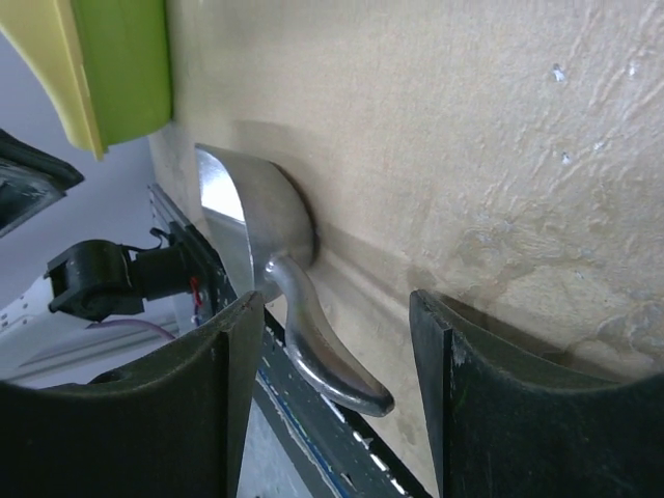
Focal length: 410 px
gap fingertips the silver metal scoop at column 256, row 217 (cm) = 6.9
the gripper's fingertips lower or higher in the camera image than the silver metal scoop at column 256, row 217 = lower
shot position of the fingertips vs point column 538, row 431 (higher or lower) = higher
